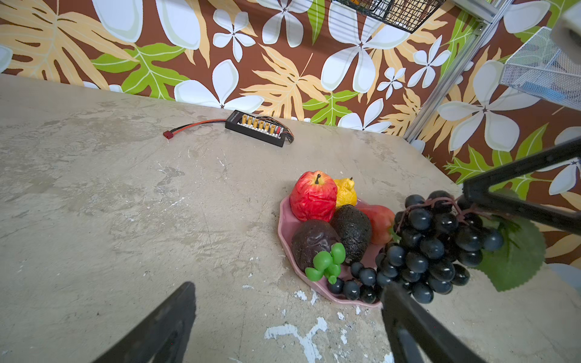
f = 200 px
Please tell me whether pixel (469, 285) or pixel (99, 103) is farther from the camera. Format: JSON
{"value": "pixel (99, 103)"}

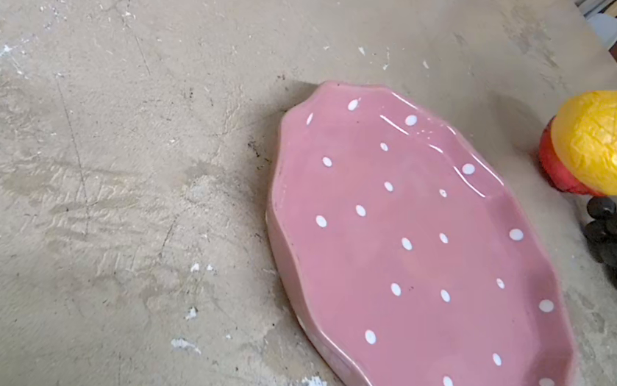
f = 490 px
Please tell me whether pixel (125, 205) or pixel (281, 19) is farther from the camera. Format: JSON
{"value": "pixel (281, 19)"}

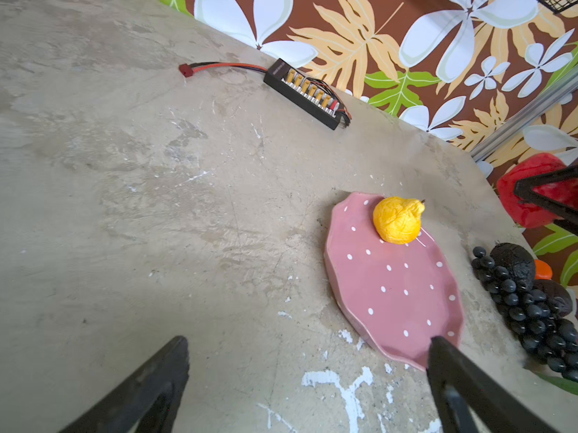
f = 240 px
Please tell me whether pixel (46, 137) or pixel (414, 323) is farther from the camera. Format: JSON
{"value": "pixel (414, 323)"}

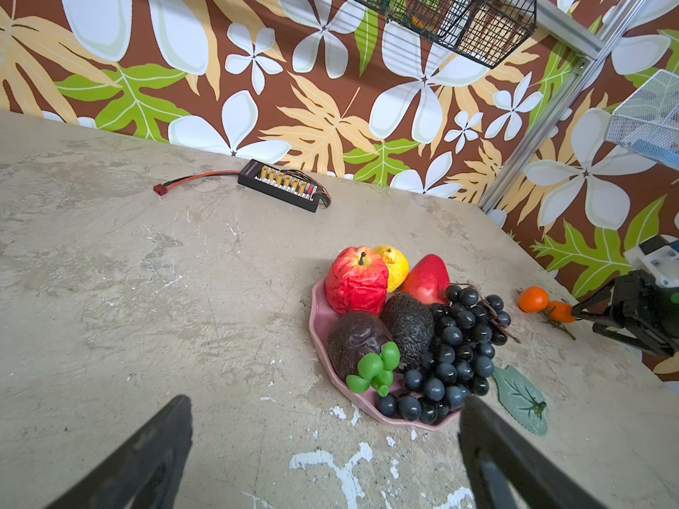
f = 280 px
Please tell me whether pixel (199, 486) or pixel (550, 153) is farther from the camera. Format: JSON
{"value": "pixel (550, 153)"}

